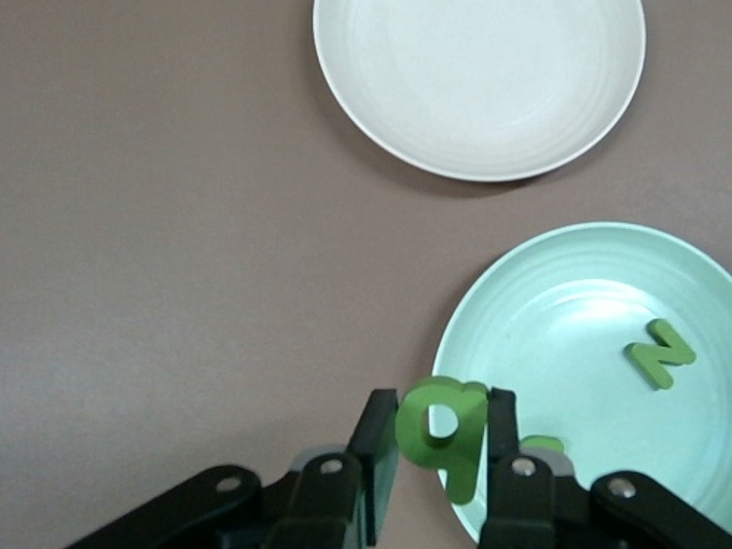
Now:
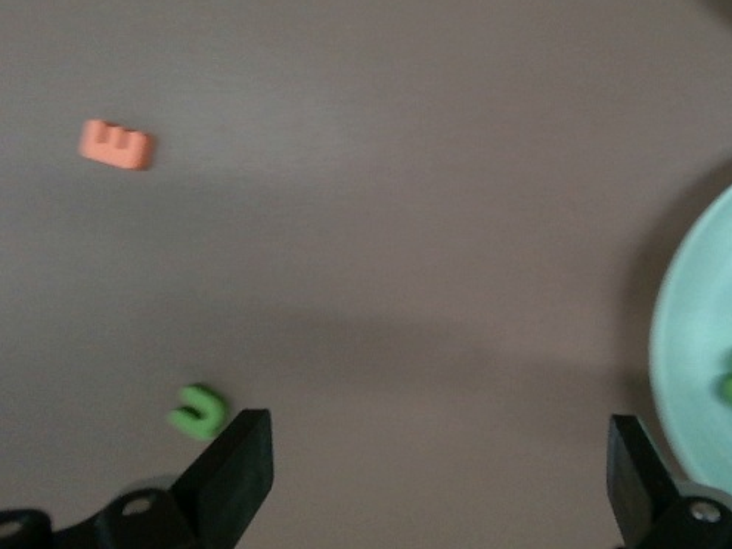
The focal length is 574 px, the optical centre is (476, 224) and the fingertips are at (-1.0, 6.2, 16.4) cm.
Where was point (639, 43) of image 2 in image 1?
[348, 226]
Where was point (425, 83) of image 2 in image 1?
[176, 317]
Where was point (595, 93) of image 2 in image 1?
[327, 276]
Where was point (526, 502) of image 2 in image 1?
out of view
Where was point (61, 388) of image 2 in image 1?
out of view
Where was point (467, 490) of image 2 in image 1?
out of view
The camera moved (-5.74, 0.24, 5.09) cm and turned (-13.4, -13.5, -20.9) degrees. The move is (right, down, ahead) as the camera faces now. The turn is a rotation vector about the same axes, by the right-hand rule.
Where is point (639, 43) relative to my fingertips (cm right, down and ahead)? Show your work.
Same point in image 1: (348, 226)
Lens distortion: small
With the camera's turn undone = (348, 226) rotated by (13.4, 13.5, 20.9) degrees = (513, 71)
Shift in x = 513 - 639 = -126 px
Pixels from centre = 513 - 476 = 37 px
Depth = (focal length * move right - pixels from centre * move ahead) / shift = (574 * (-5.74) - 37 * 5.09) / (-126) = (-3294.76 - 188.33) / (-126) = -3483.09 / (-126) = 27.6 cm
Right of the camera = (x - centre x) * depth / focal length = (639 - 476) * 27.6 / 574 = 7.8 cm
Down from the camera = (y - centre y) * depth / focal length = (43 - 224) * 27.6 / 574 = -8.7 cm
Offset = (right, down, depth) - fingertips = (7.8, -8.7, 27.6) - (-1.0, 6.2, 16.4) = (8.8, -14.9, 11.2) cm
Between the fingers? no
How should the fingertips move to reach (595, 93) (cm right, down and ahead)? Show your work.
Same point in image 1: (327, 276)
Lens distortion: small
With the camera's turn undone = (327, 276) rotated by (13.4, 13.5, 20.9) degrees = (478, 112)
Shift in x = 478 - 595 = -117 px
Pixels from centre = 478 - 476 = 2 px
Depth = (focal length * move right - pixels from centre * move ahead) / shift = (574 * (-5.74) - 2 * 5.09) / (-117) = (-3294.76 - 10.18) / (-117) = -3304.94 / (-117) = 28.2 cm
Right of the camera = (x - centre x) * depth / focal length = (595 - 476) * 28.2 / 574 = 5.8 cm
Down from the camera = (y - centre y) * depth / focal length = (93 - 224) * 28.2 / 574 = -6.4 cm
Offset = (right, down, depth) - fingertips = (5.8, -6.4, 28.2) - (-1.0, 6.2, 16.4) = (6.8, -12.6, 11.8) cm
Between the fingers? no
